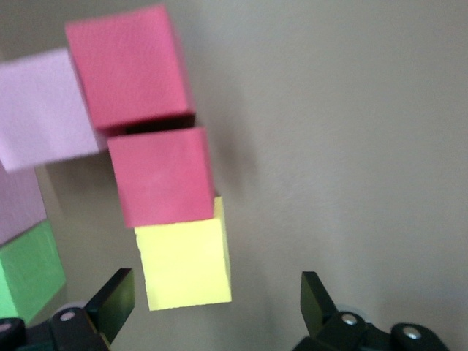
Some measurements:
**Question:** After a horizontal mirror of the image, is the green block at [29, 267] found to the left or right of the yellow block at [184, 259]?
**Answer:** Right.

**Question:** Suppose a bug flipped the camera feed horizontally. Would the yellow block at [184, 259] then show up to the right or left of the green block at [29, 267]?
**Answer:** Left.

